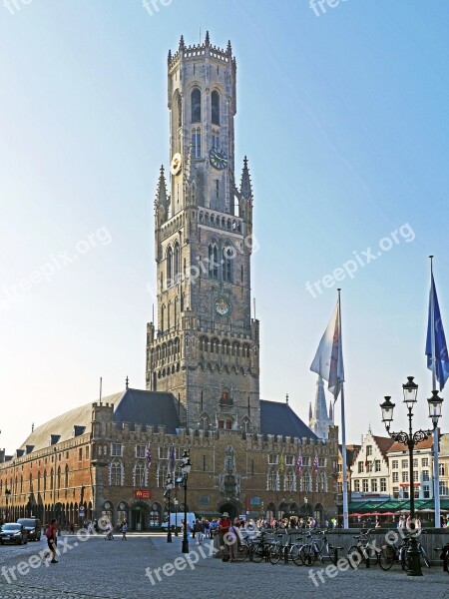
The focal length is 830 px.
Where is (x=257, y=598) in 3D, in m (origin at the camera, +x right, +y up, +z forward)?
(0.75, -6.71, 18.56)

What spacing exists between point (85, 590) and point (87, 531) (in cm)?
5900

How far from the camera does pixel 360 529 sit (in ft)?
103

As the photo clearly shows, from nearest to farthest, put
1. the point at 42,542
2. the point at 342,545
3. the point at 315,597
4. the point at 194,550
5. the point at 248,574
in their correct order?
the point at 315,597, the point at 248,574, the point at 342,545, the point at 194,550, the point at 42,542

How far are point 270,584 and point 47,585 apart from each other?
19.5 ft

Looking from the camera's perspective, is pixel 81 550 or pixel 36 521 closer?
pixel 81 550

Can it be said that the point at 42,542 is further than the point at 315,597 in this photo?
Yes

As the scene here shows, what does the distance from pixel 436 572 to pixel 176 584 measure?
8563 millimetres

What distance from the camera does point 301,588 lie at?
69.6 feet

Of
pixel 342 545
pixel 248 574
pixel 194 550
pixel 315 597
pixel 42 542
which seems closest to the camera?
pixel 315 597

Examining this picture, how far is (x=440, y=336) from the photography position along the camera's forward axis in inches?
1391

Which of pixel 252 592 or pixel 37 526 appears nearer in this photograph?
pixel 252 592

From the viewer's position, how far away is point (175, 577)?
24609 mm

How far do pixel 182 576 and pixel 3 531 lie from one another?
26631mm

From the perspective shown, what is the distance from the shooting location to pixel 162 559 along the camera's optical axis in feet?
114

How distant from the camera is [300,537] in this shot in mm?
32625

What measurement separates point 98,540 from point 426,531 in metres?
39.1

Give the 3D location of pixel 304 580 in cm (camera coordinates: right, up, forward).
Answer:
(230, -803, 2366)

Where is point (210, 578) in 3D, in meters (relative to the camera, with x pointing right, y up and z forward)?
(-0.43, -8.20, 24.33)

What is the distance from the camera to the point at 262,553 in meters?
32.4

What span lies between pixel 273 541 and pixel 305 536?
1.41 meters

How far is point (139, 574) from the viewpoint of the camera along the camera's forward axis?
26.1 meters

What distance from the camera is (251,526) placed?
61.5m
